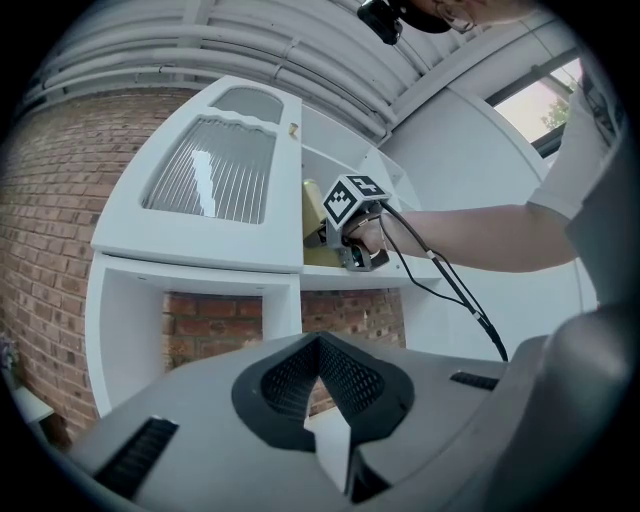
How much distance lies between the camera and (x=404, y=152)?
3.671ft

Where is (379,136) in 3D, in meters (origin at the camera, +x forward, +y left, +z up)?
(1.095, -0.528, 1.076)

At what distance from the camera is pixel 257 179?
8.92 inches

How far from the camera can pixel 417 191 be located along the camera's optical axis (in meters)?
1.037

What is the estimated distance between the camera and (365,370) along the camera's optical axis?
6.0cm

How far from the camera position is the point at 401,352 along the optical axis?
0.073 m

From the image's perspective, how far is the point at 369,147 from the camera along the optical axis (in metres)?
0.634

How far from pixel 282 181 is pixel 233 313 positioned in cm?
40.4

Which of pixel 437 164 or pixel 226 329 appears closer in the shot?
pixel 226 329

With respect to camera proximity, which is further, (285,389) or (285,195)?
(285,195)

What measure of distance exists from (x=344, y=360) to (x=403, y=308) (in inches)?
32.54

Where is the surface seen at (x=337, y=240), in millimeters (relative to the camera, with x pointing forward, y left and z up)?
(240, -27, 25)

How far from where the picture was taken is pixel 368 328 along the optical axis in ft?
2.252

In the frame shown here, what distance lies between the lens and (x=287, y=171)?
10.10 inches

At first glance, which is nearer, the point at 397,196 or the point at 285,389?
the point at 285,389

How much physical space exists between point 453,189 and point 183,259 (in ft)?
4.467

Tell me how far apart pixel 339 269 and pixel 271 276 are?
0.416 ft

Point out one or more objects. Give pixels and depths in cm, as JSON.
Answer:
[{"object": "book", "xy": [312, 216], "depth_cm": 31.3}]
